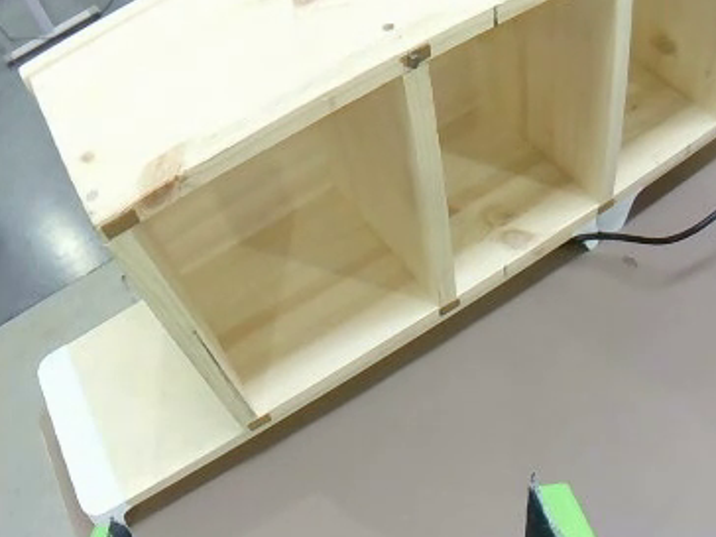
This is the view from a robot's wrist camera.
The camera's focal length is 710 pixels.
**Question:** How far apart are point (453, 136) and point (561, 478) in real space, point to point?
**Answer:** 0.349 meters

**Question:** What depth would a depth sensor at the camera report for the table at (417, 427)?
**Answer:** 0.624 meters

**Question:** Please tell me the depth of point (101, 435) as seen from the camera.
**Answer:** 0.607 meters

**Question:** The table at (417, 427) from point (355, 465), distance?
**Answer:** 0.065 meters

